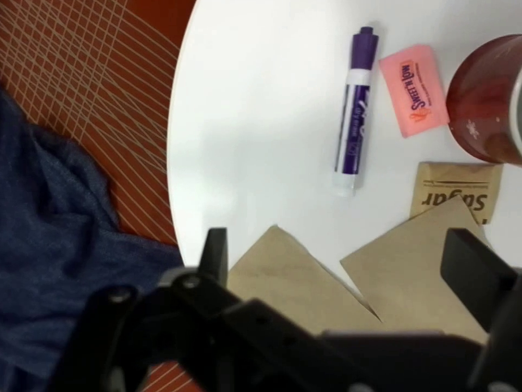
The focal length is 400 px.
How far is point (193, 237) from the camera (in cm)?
34.2
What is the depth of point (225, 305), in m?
0.100
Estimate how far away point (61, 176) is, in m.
0.582
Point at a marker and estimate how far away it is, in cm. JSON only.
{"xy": [355, 112], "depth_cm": 30.1}
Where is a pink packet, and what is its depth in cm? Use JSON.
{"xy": [415, 90], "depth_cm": 29.7}
